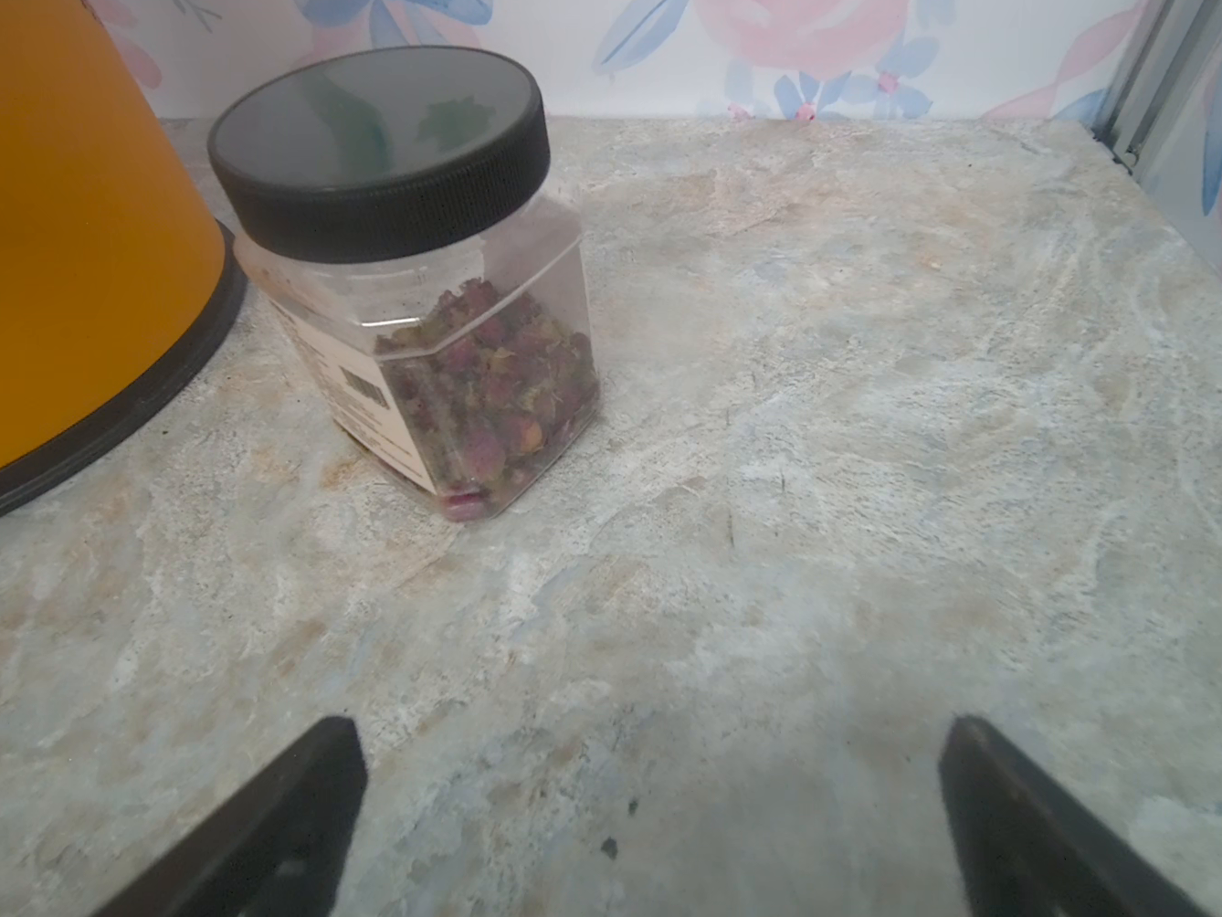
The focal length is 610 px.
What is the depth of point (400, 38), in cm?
41.2
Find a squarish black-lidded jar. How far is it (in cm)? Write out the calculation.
Position in the image: (426, 280)
Opposite edges: (286, 324), (582, 234)
Apparent span = √((582 − 286)² + (324 − 234)²) = 309 px
Physical span ≈ 8.5 cm
Depth = focal length × physical span ÷ apparent span = 610 × 8.5 ÷ 309 = 16.8 cm
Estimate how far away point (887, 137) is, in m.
0.418
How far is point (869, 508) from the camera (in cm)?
21.9
